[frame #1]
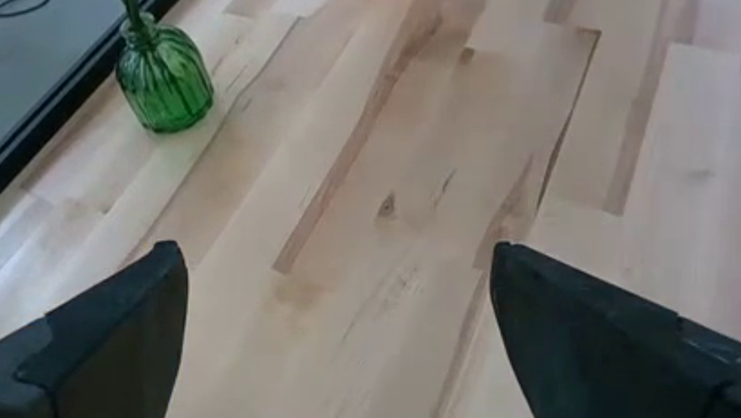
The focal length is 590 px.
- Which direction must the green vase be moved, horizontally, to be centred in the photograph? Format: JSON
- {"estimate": "right"}
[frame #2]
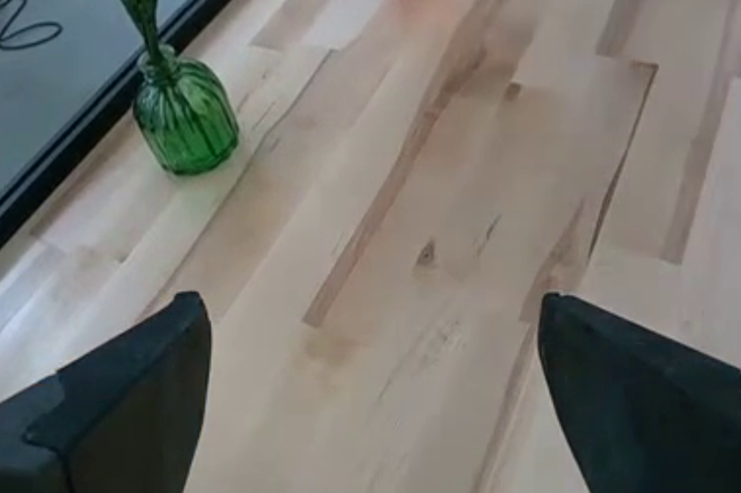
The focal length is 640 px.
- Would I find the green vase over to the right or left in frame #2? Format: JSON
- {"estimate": "left"}
